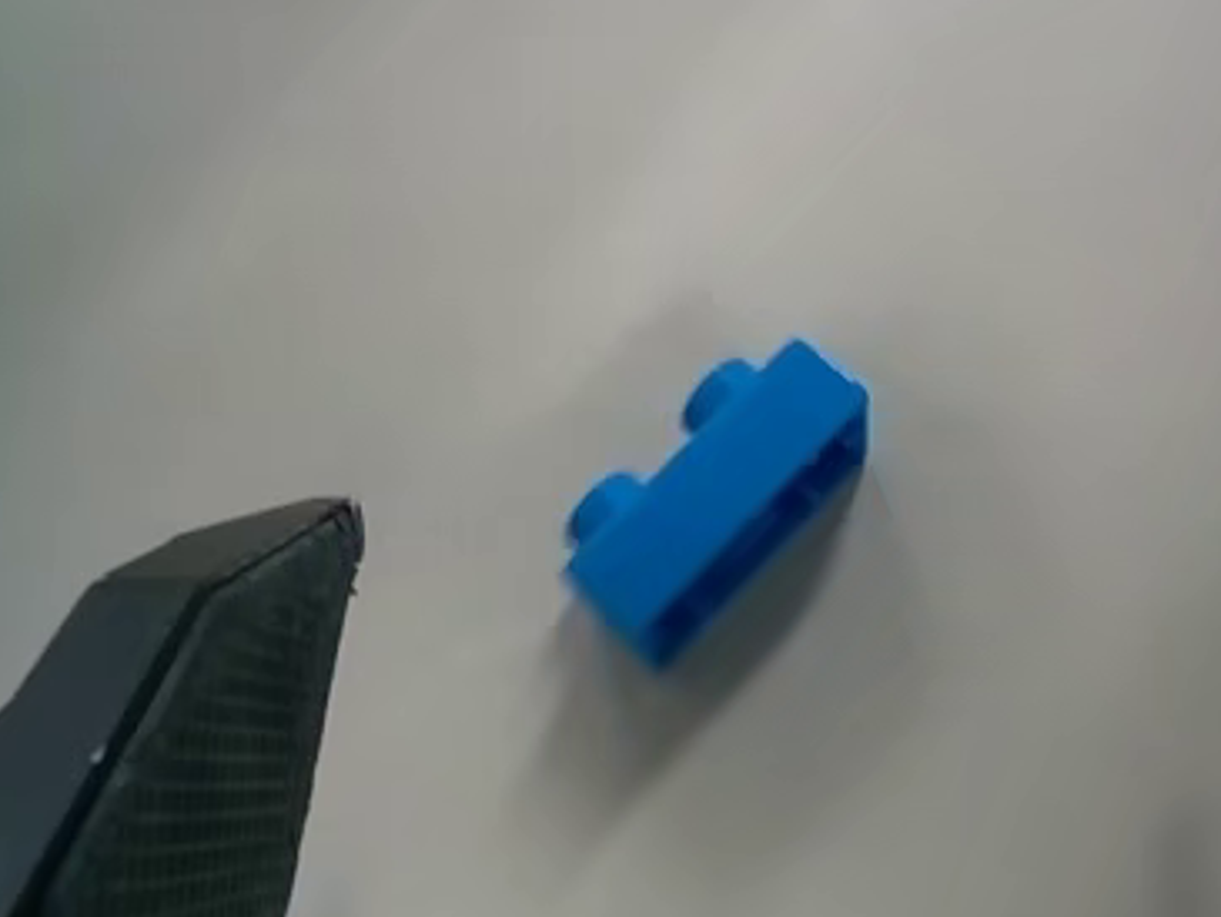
Does the photo show a studded blue block?
Answer:
yes
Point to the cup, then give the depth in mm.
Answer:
no cup in view
